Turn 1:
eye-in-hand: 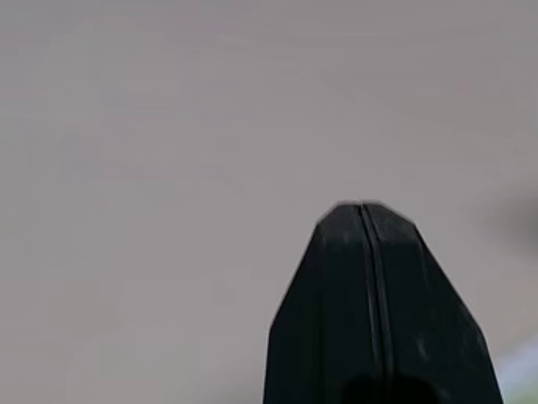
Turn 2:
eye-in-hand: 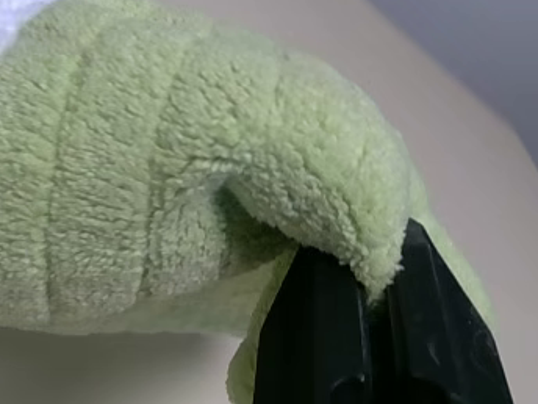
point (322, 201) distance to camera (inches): 3.5
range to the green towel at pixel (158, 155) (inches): 3.6
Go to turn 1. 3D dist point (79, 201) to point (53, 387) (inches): 3.6
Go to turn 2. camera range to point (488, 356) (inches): 3.1
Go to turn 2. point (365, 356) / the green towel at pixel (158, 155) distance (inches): 1.6
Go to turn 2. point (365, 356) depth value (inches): 3.0
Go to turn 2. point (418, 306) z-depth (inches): 3.3
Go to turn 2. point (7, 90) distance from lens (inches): 3.6
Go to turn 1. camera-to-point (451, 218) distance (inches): 10.6
